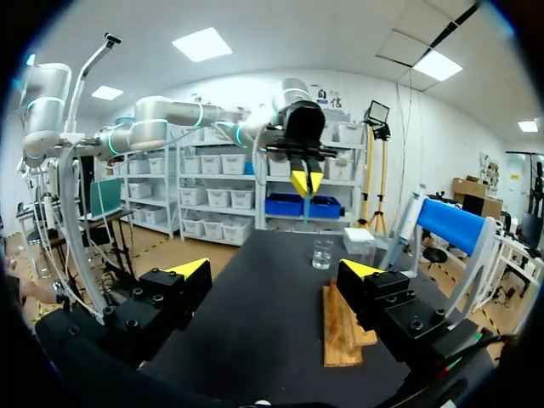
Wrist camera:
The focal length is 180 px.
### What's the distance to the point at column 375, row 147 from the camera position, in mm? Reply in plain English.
From the viewpoint of this photo, the point at column 375, row 147 is 2172 mm away.

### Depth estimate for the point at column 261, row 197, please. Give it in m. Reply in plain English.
The point at column 261, row 197 lies at roughly 2.059 m from the camera.

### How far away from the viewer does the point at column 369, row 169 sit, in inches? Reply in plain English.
The point at column 369, row 169 appears at a camera distance of 66.9 in.

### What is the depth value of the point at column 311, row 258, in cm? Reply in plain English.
From where the picture was taken, the point at column 311, row 258 is about 61.3 cm away.

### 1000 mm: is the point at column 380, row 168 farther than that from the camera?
Yes.

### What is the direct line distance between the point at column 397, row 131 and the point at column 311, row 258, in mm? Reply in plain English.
The point at column 311, row 258 lies at a distance from the point at column 397, row 131 of about 2559 mm.

